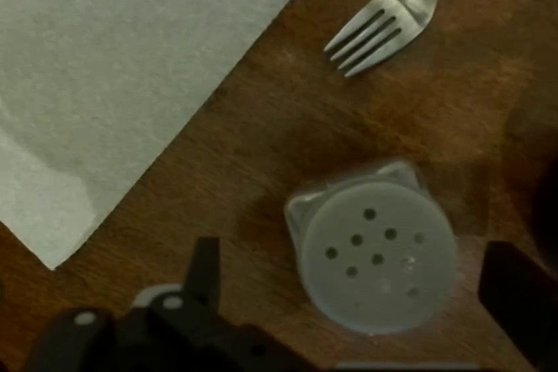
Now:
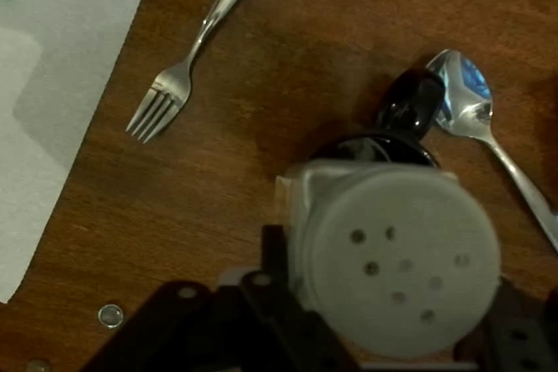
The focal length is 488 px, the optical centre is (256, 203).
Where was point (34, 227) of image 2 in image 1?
[129, 168]
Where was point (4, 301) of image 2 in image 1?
[49, 266]
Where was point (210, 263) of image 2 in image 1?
hidden
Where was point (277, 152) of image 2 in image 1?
[534, 148]
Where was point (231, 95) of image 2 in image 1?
[489, 43]
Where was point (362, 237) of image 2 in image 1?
moved
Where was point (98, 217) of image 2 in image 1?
[226, 177]
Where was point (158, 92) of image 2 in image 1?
[380, 11]
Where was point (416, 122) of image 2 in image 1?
out of view
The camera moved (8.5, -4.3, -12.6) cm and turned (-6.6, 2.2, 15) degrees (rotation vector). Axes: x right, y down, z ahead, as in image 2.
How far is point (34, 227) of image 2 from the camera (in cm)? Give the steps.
In image 1: (129, 168)
Lens distortion: small
Corrected for the turn = (129, 168) rotated by (6.6, -2.2, -15) degrees = (95, 148)
Shift in y = 148 - 227 = -79 px
Pixels from centre = 148 - 203 = -55 px
Depth = (focal length * move down - pixels from centre * move ahead) / shift = (488 * (-4.3) - (-55) * (-12.6)) / (-79) = (-2098.4 - 693) / (-79) = -2791.4 / (-79) = 35.3 cm
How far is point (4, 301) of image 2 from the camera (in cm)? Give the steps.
In image 1: (49, 266)
Lens distortion: small
Corrected for the turn = (49, 266) rotated by (6.6, -2.2, -15) degrees = (46, 264)
Shift in x = 46 - 4 = 42 px
Pixels from centre = 46 - 256 = -210 px
Depth = (focal length * move right - pixels from centre * move ahead) / shift = (488 * 8.5 - (-210) * (-12.6)) / 42 = (4148 - 2646) / 42 = 1502 / 42 = 35.8 cm
